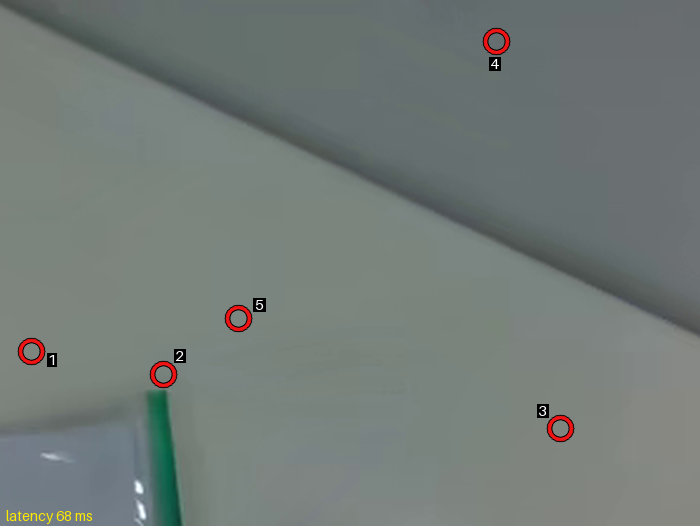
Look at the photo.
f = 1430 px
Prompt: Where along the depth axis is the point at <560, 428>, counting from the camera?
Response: 689 millimetres

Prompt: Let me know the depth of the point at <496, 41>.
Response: 624 millimetres

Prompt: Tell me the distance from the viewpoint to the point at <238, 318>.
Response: 689 millimetres

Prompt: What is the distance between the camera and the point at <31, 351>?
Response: 658 millimetres

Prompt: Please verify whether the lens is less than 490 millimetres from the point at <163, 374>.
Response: Nope

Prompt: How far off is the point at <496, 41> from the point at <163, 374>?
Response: 214 millimetres

